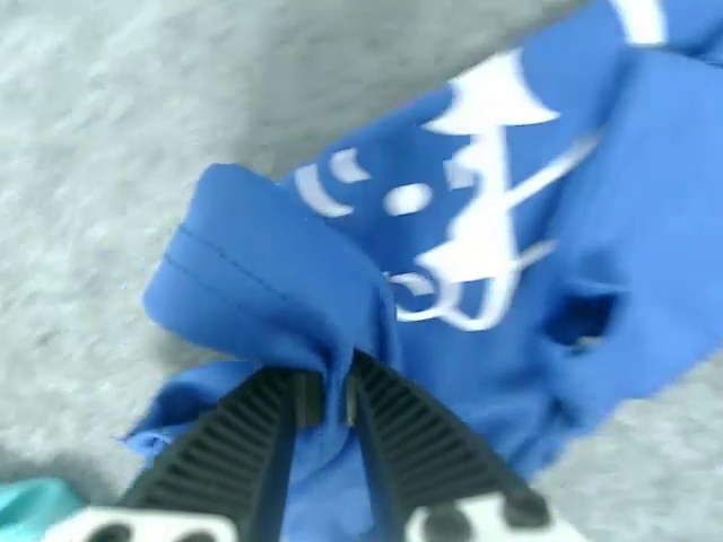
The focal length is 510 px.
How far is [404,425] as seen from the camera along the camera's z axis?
0.095 meters

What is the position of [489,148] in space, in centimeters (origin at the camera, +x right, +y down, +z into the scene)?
(3.4, -2.9, 12.7)

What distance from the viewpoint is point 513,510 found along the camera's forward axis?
75mm

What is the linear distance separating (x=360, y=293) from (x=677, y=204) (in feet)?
0.265

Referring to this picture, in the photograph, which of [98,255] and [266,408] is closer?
[266,408]

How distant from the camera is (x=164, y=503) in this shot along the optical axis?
7.9cm

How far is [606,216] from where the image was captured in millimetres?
128

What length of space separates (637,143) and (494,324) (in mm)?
57

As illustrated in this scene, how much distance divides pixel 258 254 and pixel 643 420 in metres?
0.145

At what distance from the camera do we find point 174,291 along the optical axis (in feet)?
0.374

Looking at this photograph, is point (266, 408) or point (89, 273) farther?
point (89, 273)

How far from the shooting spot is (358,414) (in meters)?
0.109

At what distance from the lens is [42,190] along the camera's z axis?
6.48 inches

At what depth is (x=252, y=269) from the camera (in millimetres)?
114

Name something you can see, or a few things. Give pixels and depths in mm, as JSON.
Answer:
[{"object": "blue shirt", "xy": [485, 283], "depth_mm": 140}]

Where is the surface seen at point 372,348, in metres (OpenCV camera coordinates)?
(0.005, 0.022, 0.135)

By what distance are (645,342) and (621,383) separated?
1.3 cm
